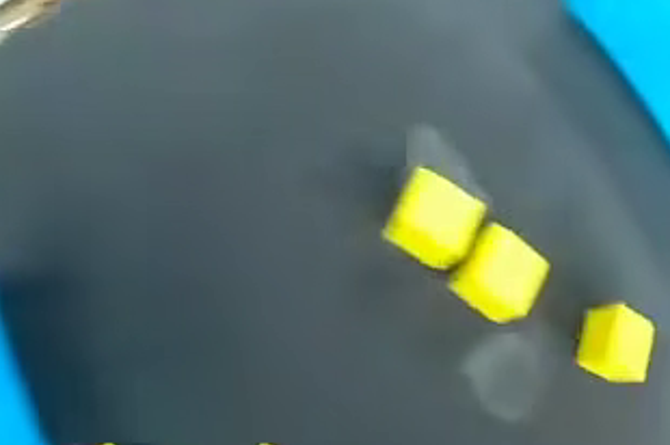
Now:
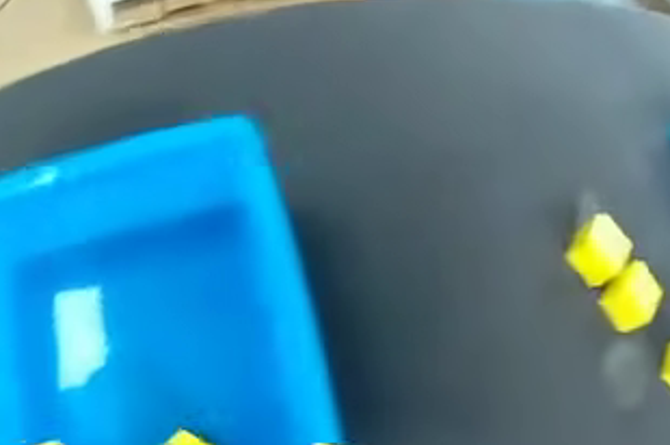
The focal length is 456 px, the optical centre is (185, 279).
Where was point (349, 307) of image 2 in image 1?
[89, 371]
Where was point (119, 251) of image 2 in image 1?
out of view
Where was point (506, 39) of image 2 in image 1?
out of view
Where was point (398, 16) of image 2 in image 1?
out of view
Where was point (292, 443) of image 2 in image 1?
out of view
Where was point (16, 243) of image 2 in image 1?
out of view
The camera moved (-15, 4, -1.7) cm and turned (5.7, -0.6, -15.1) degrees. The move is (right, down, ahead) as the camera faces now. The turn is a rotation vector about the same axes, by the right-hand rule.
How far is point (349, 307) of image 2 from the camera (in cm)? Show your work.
Match in image 1: (89, 371)
Lens distortion: too large to triangulate
Depth ~ 23.9 cm
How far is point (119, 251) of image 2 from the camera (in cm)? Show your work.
Match in image 1: out of view, so can't triangulate
Depth ~ 26.7 cm
